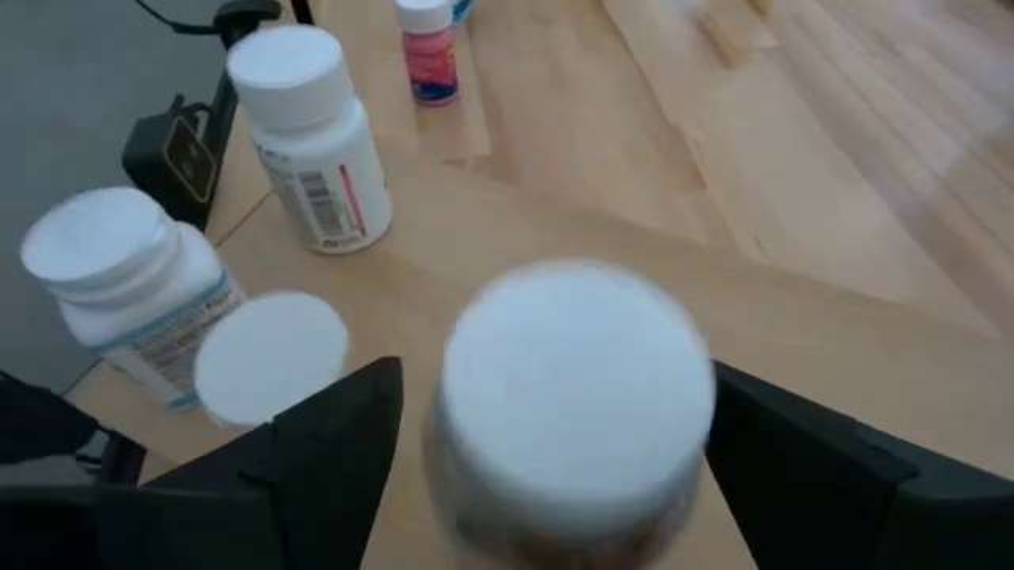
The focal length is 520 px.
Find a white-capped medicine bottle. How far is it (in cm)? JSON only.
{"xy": [287, 65], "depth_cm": 19.3}
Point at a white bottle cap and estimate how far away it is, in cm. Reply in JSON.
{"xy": [276, 345], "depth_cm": 14.7}
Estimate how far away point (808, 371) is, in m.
0.22
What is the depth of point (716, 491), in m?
0.19
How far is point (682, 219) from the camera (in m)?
0.33
